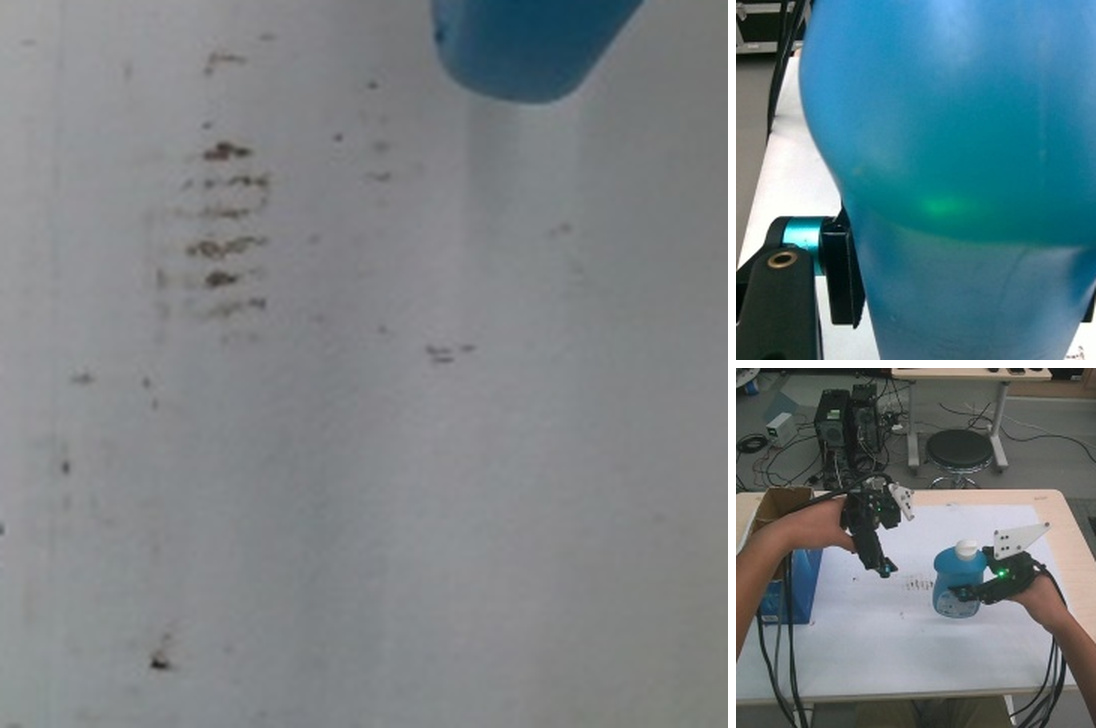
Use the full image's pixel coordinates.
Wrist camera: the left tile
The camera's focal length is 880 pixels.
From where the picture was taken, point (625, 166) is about 11.9 in away.
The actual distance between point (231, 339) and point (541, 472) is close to 4.5 in.
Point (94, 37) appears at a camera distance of 12.2 in.
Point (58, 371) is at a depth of 12.0 in.
